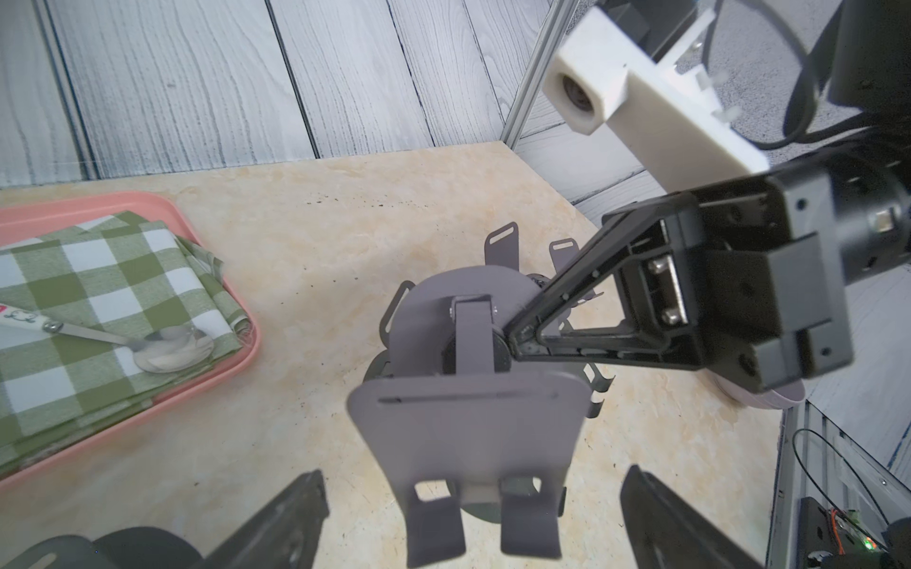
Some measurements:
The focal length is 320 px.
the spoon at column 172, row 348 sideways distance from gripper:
22 centimetres left
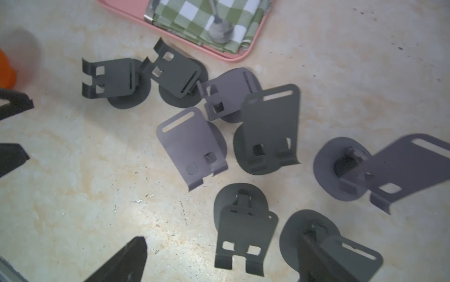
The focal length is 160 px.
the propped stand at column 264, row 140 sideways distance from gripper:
5 centimetres right
